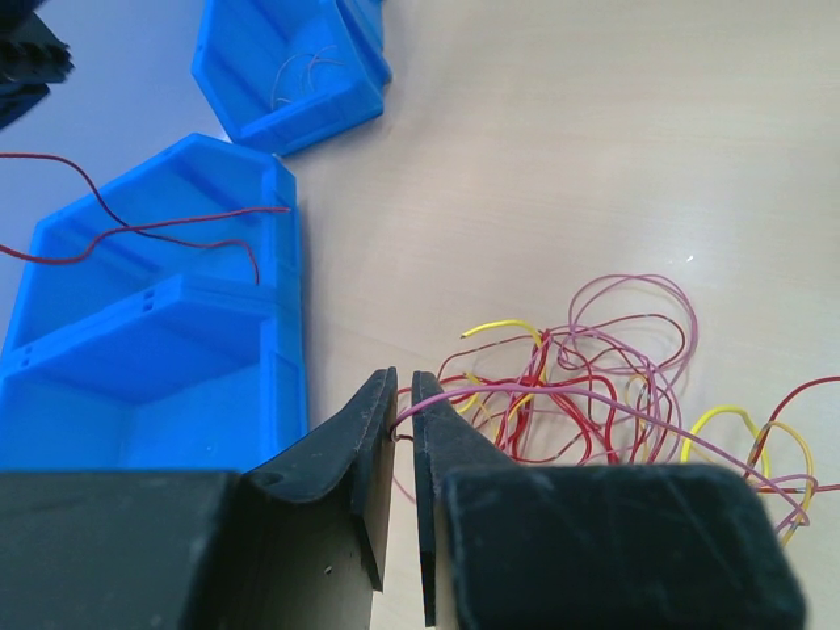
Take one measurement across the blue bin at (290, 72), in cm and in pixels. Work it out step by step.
True size ≈ 18.1 cm
Edge pixels: (194, 77), (390, 77)
Size in the image = 390 - 194 = 196 px
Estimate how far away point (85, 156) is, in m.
0.505
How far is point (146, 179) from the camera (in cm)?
43.5
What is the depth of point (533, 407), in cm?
32.7
